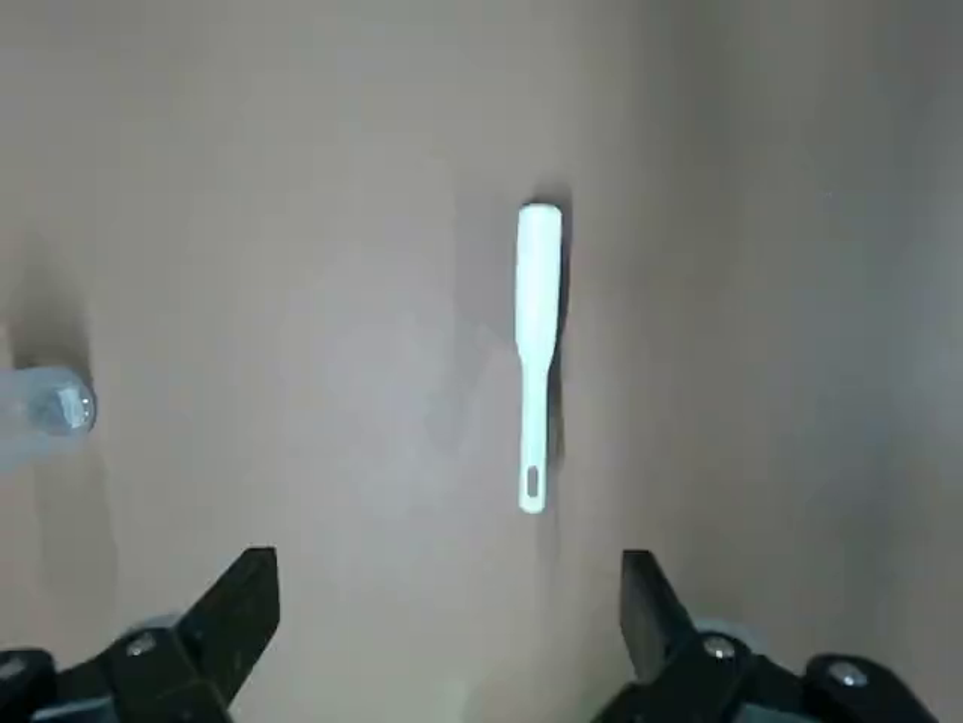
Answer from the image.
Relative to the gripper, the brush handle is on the right.
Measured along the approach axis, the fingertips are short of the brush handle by 37.3cm.
